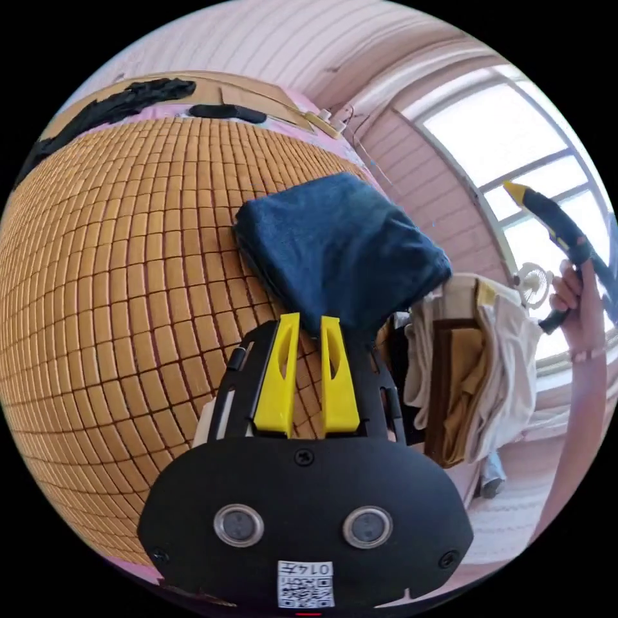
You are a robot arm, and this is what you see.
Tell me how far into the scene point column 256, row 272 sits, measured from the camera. The depth is 23.0 centimetres.
